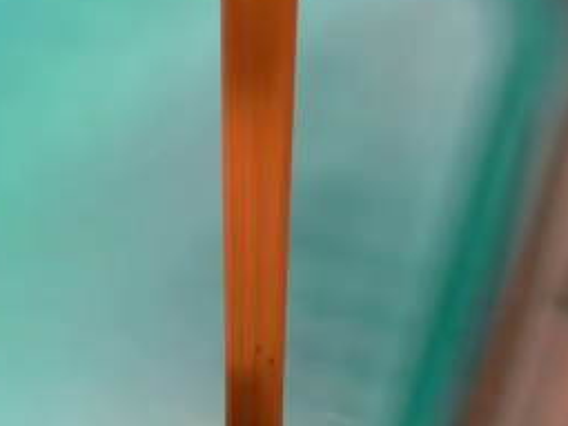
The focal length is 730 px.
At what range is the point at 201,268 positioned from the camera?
234mm

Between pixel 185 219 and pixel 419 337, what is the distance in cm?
8.4

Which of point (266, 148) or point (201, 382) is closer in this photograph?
point (266, 148)

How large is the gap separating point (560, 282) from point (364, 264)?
0.060 m

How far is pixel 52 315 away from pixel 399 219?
119 mm

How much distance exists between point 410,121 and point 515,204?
41 mm

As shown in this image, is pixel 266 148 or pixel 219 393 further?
pixel 219 393

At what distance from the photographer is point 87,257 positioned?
23.5 centimetres

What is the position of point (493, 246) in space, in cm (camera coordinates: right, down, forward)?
(6.4, 1.0, 22.6)

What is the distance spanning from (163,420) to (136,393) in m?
0.013

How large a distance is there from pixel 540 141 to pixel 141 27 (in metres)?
0.126

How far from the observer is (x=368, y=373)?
23.5cm

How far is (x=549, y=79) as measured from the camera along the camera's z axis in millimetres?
218

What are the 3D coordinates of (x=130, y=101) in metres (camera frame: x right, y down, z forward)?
(-0.049, -0.035, 0.227)

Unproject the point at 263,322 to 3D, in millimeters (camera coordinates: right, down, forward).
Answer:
(-2, 12, 80)

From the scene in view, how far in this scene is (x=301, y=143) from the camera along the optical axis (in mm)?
225

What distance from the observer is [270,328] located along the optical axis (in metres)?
0.080

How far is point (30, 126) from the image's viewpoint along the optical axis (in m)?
0.229

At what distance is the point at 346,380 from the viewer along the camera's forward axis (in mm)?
236

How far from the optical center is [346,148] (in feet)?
0.740
